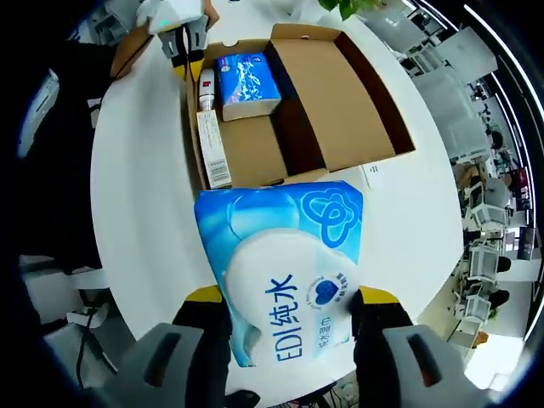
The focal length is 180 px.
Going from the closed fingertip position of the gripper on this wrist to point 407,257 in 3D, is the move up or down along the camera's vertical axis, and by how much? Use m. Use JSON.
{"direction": "down", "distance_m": 0.075}

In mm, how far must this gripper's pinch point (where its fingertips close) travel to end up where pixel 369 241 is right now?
269

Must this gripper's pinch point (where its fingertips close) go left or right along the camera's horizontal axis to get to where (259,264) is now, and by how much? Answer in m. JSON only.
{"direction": "left", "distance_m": 0.021}

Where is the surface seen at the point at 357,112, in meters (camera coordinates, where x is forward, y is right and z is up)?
(0.244, 0.118, 0.154)

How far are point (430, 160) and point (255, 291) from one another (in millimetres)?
690

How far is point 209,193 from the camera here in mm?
76

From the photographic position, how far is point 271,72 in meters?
0.258

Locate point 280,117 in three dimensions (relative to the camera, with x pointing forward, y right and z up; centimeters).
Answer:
(29.0, -0.6, 15.9)

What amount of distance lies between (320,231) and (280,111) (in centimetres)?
27.3

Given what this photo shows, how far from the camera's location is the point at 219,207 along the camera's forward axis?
2.93 inches

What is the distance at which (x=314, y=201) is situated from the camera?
7.7cm

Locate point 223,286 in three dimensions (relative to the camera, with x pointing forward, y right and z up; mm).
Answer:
(73, -28, -36)

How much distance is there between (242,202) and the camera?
0.075 m

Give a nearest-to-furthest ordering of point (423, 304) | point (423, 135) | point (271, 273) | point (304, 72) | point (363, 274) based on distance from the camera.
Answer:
point (271, 273), point (304, 72), point (363, 274), point (423, 304), point (423, 135)

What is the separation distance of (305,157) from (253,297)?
0.742ft

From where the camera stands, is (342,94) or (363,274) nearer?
(342,94)

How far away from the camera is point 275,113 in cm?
30.2

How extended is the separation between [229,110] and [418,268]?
0.593 meters

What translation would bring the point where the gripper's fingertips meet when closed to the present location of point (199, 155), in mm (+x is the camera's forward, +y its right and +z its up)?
(76, -119, 122)

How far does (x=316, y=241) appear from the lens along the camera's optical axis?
0.075 m

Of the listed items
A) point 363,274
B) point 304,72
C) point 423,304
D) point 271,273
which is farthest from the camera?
point 423,304

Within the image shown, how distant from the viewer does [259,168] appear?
293 millimetres

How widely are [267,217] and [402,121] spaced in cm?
29.3

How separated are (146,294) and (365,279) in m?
0.422

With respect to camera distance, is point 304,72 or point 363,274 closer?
point 304,72

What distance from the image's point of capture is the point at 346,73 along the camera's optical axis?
9.87 inches

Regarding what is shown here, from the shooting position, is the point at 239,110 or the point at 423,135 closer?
the point at 239,110
